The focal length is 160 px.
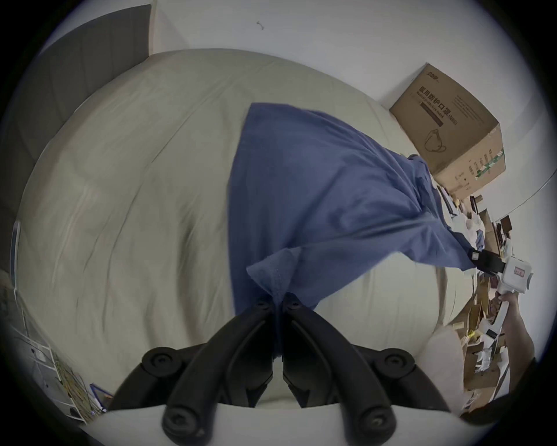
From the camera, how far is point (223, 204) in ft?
0.588

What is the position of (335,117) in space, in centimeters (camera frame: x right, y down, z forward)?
(13.2, -24.9, 32.0)

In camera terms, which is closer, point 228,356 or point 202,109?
point 228,356

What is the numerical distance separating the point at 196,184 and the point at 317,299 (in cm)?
19.1

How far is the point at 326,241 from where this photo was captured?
0.198 metres

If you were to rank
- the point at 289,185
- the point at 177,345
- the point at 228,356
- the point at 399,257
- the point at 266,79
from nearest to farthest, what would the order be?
the point at 228,356, the point at 177,345, the point at 289,185, the point at 399,257, the point at 266,79

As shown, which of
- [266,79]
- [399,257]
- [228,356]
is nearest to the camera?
[228,356]

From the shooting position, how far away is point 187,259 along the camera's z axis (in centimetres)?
14.7

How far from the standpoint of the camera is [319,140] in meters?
0.262

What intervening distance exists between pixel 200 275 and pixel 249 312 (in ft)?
0.289

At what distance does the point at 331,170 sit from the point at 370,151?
145mm

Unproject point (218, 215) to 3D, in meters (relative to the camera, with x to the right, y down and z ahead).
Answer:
(-0.067, -0.009, 0.173)

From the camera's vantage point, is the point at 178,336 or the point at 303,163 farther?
the point at 303,163

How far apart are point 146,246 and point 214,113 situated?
0.240 m

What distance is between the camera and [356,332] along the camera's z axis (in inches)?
6.80

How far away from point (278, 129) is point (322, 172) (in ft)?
0.348

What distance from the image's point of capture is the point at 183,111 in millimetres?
219

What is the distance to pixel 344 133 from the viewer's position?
0.294 metres

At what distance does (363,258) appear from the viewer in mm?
202

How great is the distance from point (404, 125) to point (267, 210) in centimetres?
107.4

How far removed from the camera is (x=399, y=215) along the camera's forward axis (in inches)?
10.21

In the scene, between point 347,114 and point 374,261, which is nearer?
point 374,261

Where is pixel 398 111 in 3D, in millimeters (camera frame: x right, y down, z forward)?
(769, -725, 707)
